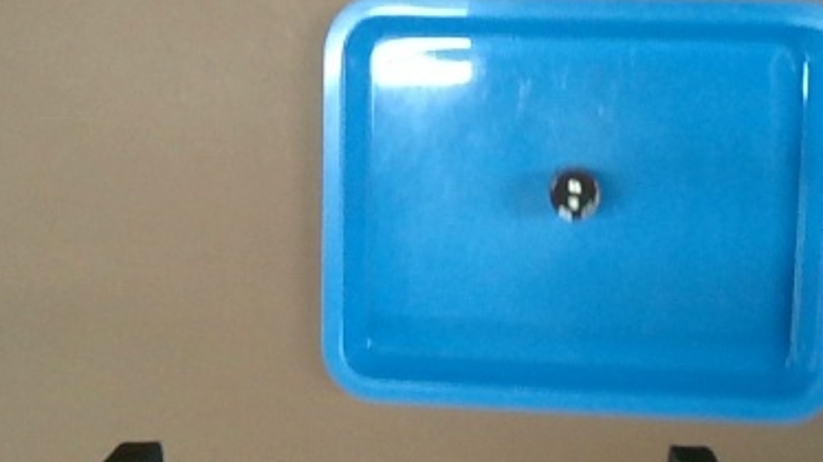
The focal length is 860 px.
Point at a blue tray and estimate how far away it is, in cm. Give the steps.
Location: (689, 298)
Endpoints: (587, 410), (593, 0)
Apparent span = sqrt((593 - 587)**2 + (410 - 0)**2) = 410 px
True span ~ 26.4 cm
Depth = focal length * true span / apparent span = 860 * 26.4 / 410 = 55.4 cm
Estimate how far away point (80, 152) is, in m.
0.60
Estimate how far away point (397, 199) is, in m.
0.58
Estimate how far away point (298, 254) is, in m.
0.59
